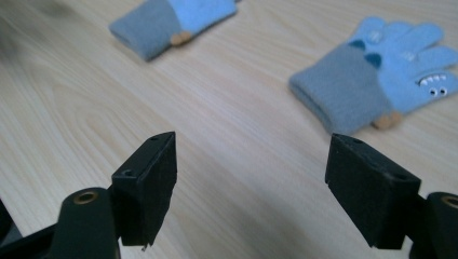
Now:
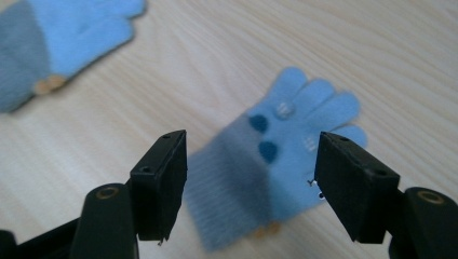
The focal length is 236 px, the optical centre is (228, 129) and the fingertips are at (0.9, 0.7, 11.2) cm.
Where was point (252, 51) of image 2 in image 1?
[332, 12]
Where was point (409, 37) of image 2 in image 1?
out of view
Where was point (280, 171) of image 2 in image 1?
[387, 75]
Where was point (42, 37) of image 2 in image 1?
[173, 11]
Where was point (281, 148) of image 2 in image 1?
[382, 61]
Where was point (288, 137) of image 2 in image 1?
[386, 53]
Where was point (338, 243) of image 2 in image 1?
out of view
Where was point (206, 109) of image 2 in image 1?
[305, 49]
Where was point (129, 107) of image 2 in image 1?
[241, 51]
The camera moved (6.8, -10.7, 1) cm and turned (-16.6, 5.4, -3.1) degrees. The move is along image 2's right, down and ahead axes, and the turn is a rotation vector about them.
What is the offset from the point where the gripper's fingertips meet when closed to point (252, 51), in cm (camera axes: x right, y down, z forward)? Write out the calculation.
Same point in image 1: (332, 12)
Lens distortion: small
With the camera's turn undone = (332, 12) rotated by (16.6, -5.4, 3.1) degrees = (334, -76)
Shift in y = -76 - 51 = -127 px
Pixels from centre = -76 - 129 = -205 px
Depth = (focal length * move down - pixels from centre * move ahead) / shift = (236 * (-10.7) - (-205) * 1) / (-127) = (-2525.2 - (-205)) / (-127) = -2320.2 / (-127) = 18.3 cm
Right of the camera = (x - centre x) * depth / focal length = (252 - 228) * 18.3 / 236 = 1.9 cm
Down from the camera = (y - centre y) * depth / focal length = (51 - 129) * 18.3 / 236 = -6.0 cm
Offset = (right, down, depth) - fingertips = (1.9, -6.0, 18.3) - (0.9, 0.7, 11.2) = (1.0, -6.7, 7.1) cm
If I closed now, would that point be between the fingertips? no
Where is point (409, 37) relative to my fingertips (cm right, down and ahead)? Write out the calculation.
Same point in image 1: out of view, so can't triangulate
Depth: about 18.5 cm
Right of the camera: about 14.4 cm
Down from the camera: about -7.3 cm
Offset = (right, down, depth) - fingertips = (14.4, -7.3, 18.5) - (0.9, 0.7, 11.2) = (13.5, -8.0, 7.3) cm
If I closed now, would that point be between the fingertips? no
